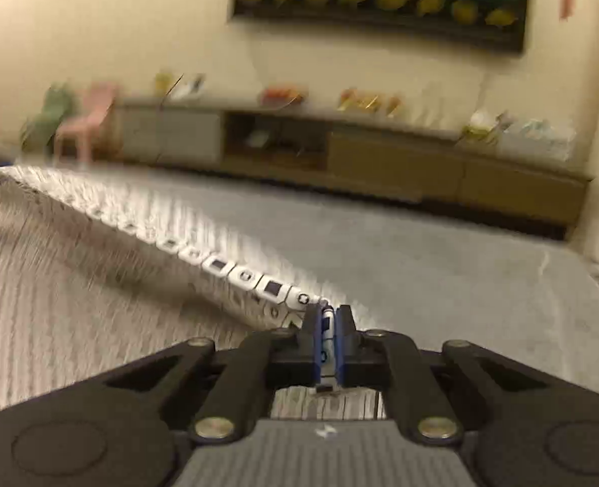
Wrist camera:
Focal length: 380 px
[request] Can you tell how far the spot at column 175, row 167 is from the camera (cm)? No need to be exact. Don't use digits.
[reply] One hundred eighty-three centimetres.
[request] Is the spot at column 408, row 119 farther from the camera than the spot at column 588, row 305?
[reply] Yes.
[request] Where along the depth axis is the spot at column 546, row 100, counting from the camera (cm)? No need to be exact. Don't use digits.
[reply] One hundred forty-eight centimetres.
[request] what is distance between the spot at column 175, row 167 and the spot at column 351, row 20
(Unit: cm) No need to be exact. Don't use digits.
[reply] One hundred twelve centimetres.
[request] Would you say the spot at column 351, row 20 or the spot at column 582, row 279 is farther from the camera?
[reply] The spot at column 351, row 20.
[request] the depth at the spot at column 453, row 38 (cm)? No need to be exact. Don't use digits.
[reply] One hundred forty-five centimetres.
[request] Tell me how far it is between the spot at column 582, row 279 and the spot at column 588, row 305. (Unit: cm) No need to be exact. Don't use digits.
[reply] Seven centimetres.
